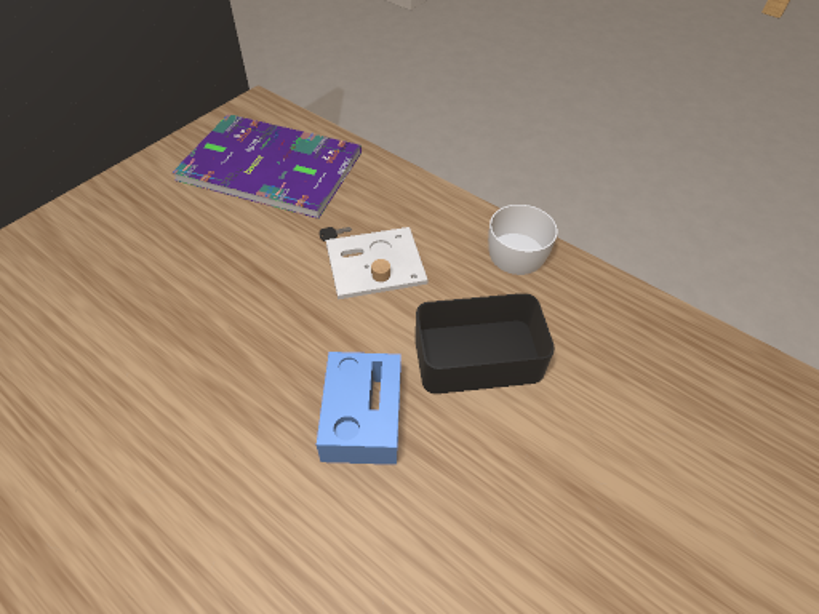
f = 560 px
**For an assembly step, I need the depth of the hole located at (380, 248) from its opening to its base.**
approximately 0.4 cm

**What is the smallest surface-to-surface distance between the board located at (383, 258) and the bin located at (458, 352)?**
approximately 7.2 cm

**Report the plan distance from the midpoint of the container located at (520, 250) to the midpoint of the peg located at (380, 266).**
approximately 19.9 cm

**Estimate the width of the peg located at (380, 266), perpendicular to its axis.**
approximately 2.6 cm

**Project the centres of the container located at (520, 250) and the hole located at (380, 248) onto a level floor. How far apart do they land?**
approximately 19.4 cm

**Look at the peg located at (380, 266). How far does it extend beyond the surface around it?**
approximately 1.8 cm

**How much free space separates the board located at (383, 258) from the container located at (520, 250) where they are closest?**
approximately 9.6 cm

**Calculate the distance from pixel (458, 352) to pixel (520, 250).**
approximately 16.1 cm

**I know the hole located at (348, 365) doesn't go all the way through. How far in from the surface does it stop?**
approximately 0.4 cm

